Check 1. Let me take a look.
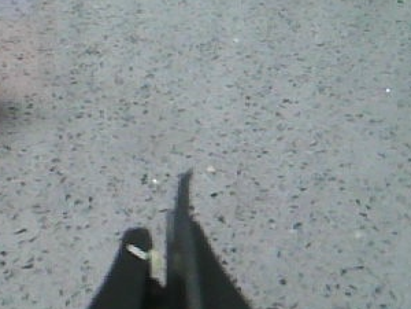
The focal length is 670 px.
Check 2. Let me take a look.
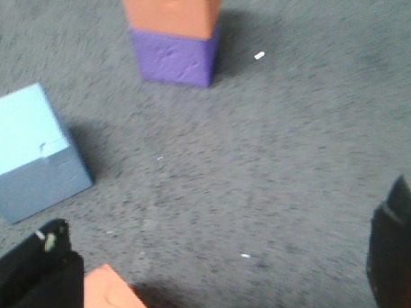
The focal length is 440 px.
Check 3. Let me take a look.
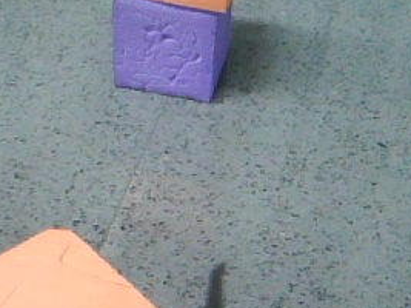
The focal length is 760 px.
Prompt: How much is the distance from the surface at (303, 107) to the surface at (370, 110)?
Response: 3.8 cm

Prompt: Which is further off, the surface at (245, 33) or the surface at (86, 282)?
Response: the surface at (245, 33)

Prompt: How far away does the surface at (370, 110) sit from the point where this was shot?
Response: 44.3 cm

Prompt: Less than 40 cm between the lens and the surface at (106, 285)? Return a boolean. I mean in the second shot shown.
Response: true

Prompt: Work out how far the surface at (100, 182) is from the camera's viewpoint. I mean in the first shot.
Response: 22.4 cm

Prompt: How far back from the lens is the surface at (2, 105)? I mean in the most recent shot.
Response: 42.6 cm

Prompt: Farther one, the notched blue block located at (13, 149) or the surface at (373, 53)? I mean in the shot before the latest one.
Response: the surface at (373, 53)

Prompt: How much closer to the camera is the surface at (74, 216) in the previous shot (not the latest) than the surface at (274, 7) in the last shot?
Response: 21.1 cm

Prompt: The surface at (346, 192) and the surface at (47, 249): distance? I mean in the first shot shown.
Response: 10.0 cm

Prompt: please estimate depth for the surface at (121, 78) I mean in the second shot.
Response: 38.5 cm

